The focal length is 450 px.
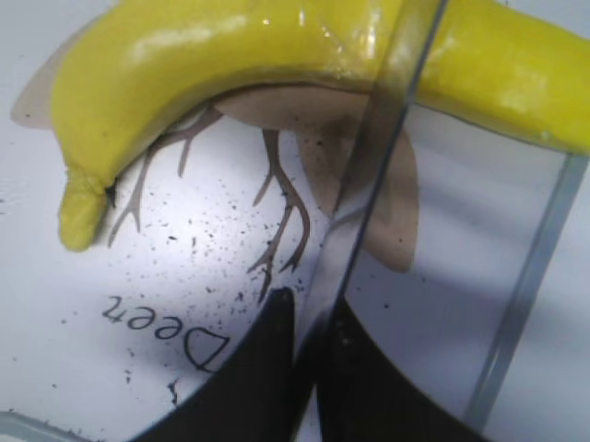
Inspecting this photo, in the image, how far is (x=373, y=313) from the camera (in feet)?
0.507

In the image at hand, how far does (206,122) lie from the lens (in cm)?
14.7

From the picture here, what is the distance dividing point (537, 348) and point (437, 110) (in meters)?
0.093

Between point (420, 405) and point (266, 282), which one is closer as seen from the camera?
point (420, 405)

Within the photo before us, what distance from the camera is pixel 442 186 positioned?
15.3 centimetres

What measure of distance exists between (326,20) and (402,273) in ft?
0.277

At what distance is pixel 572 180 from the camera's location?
0.155 m

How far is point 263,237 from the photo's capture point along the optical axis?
5.92 inches

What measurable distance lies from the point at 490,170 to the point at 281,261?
0.252 feet

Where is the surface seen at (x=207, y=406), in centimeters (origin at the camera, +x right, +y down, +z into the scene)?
(-1.4, 3.0, 6.9)

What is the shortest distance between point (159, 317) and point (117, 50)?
8.4 cm

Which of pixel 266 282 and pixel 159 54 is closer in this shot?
pixel 159 54

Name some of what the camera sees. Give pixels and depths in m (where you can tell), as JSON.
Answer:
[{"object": "banana", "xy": [267, 51], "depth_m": 0.118}, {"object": "blade", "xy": [370, 185]}]

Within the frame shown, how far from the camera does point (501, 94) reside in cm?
12.4

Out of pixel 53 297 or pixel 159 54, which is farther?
pixel 53 297

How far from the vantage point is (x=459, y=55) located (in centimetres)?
12.0

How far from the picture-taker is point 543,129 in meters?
0.129

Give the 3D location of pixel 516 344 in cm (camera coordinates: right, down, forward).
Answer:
(7.8, 4.9, 16.3)
